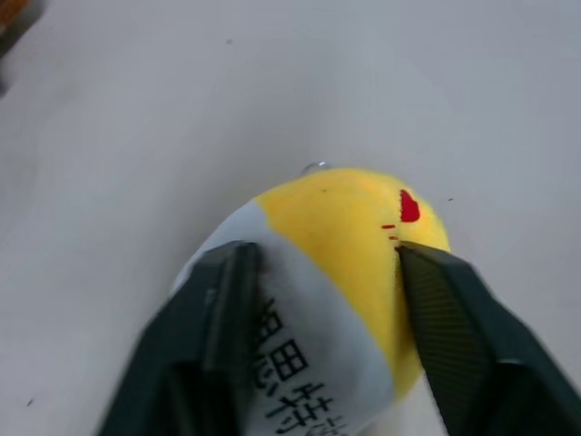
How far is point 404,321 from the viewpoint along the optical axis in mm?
87

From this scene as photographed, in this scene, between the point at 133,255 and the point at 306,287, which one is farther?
the point at 133,255

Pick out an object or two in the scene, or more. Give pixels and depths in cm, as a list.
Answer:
- white egg plush toy [337,273]: 8.3 cm

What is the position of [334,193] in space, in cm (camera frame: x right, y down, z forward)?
(1.3, -0.7, 9.8)

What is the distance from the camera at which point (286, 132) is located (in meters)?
0.146

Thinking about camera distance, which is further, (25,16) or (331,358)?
(25,16)

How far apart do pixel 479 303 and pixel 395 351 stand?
0.026 m

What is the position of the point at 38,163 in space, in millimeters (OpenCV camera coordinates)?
(-90, -20, 129)

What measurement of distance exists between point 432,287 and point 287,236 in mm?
35

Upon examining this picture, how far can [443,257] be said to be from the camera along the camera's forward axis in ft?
0.263

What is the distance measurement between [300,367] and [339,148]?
90 millimetres

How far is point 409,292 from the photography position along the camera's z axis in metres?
0.088

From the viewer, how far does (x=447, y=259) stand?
3.09 inches

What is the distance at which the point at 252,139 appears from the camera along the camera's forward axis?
14.3 cm

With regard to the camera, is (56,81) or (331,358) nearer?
(331,358)

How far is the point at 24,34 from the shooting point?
0.149 metres

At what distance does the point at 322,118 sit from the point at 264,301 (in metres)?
0.092

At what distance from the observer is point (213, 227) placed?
0.408ft
